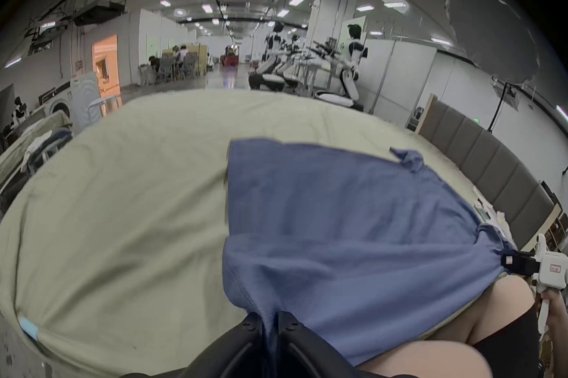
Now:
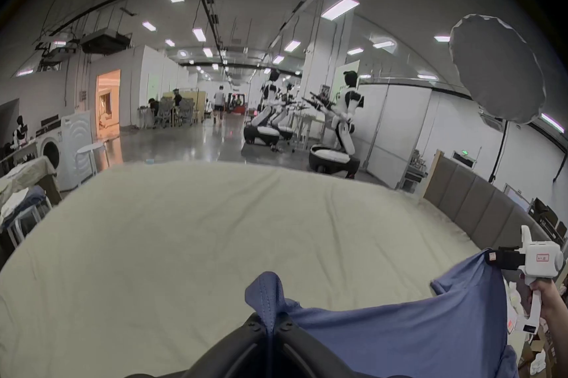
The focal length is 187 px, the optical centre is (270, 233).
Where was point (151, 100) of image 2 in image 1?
[151, 58]
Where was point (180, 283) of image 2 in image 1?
[216, 126]
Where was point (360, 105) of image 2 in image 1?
[364, 55]
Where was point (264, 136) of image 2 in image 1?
[270, 83]
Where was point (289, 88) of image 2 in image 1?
[294, 40]
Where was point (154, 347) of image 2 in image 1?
[198, 145]
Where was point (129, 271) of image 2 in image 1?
[177, 126]
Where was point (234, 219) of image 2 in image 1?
[249, 108]
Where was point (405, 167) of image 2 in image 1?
[408, 117]
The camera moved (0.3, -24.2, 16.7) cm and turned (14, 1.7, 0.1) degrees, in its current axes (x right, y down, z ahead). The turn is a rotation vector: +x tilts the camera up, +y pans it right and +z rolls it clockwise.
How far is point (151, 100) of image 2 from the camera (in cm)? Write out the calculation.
Same point in image 1: (151, 58)
Lens distortion: too large to triangulate
Depth ≈ 433.3 cm
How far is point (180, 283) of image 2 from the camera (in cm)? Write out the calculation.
Same point in image 1: (216, 126)
Lens distortion: too large to triangulate
Depth ≈ 28.0 cm
